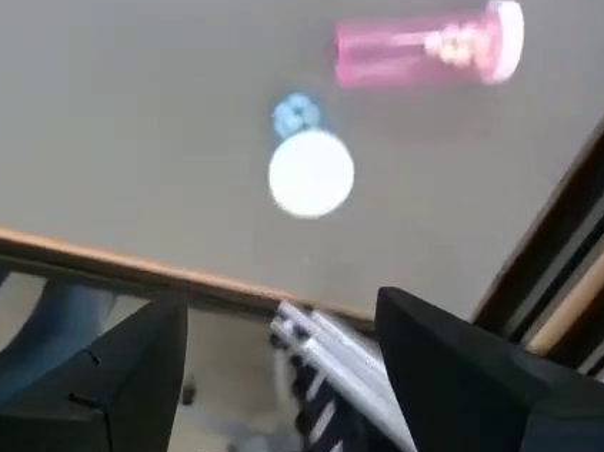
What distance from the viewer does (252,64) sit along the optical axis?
7.09 inches

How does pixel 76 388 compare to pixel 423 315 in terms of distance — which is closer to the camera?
pixel 76 388

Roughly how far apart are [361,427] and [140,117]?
26.9 cm

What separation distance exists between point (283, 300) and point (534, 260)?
121 mm

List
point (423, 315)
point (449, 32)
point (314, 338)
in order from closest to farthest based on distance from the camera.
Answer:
point (423, 315)
point (449, 32)
point (314, 338)

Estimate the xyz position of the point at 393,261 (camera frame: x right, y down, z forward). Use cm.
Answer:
(4.3, 1.7, 23.4)

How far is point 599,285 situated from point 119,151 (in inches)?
9.19

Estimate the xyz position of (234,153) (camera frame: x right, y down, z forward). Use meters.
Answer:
(-0.029, -0.031, 0.198)

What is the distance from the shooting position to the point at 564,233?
22.1 centimetres

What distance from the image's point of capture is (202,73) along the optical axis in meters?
0.18

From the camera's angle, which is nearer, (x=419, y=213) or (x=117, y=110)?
(x=117, y=110)

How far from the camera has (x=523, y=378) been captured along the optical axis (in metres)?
0.07

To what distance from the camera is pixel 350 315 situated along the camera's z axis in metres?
0.25

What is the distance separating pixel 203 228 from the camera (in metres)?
0.22

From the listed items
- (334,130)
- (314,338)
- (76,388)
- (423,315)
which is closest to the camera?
(76,388)

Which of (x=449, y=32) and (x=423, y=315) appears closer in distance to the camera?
(x=423, y=315)

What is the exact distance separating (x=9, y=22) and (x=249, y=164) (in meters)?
0.11

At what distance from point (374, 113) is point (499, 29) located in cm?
5.1

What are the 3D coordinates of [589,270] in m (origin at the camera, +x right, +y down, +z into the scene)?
(0.130, 0.020, 0.228)

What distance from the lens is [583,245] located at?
8.69 inches

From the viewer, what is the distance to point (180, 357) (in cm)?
9.5

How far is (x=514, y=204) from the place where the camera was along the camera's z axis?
0.22 m

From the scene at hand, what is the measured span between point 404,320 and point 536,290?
0.547 feet
